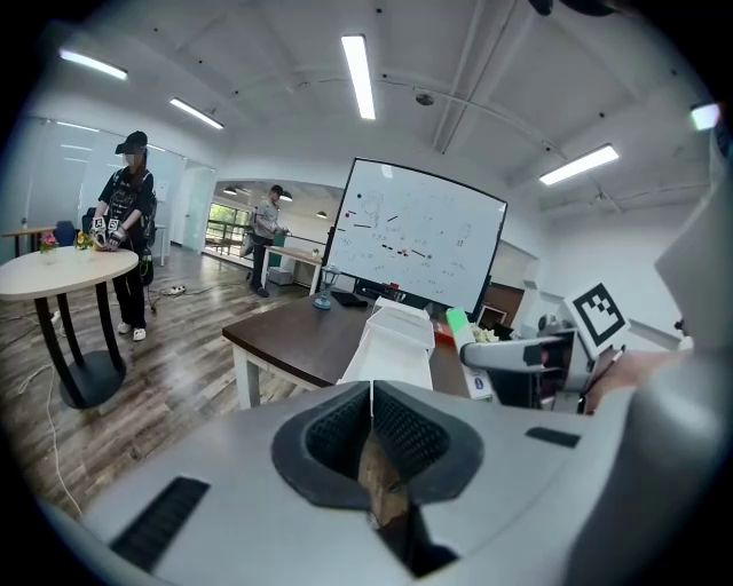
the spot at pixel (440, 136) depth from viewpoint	231.9 centimeters
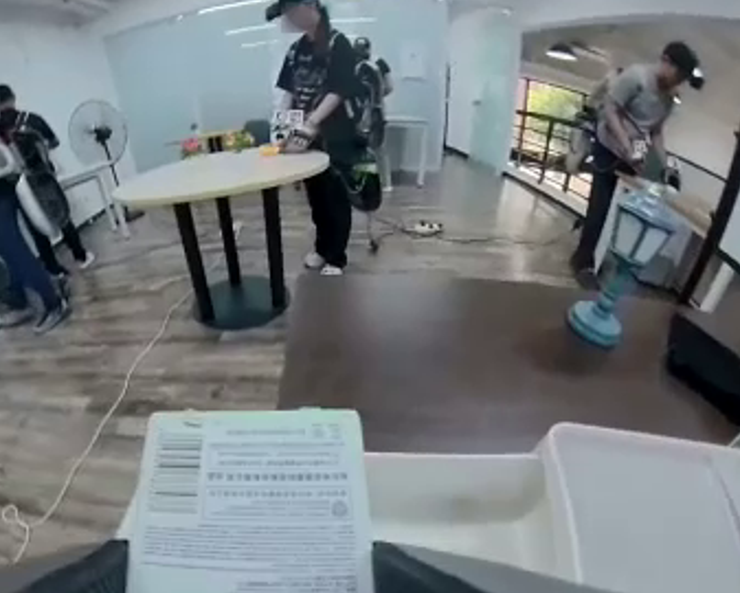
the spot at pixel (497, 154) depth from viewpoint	512.5 centimeters
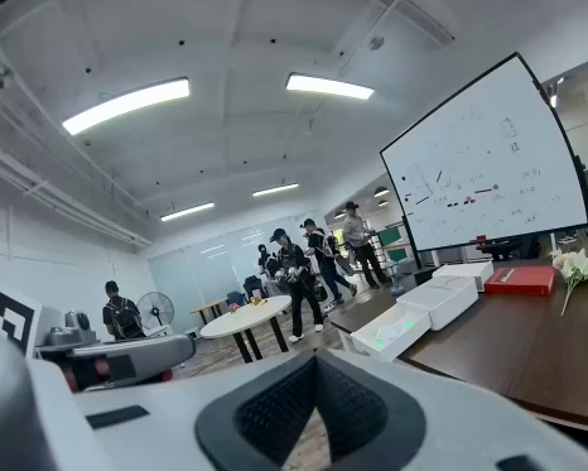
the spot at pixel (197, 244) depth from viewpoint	507.9 centimeters
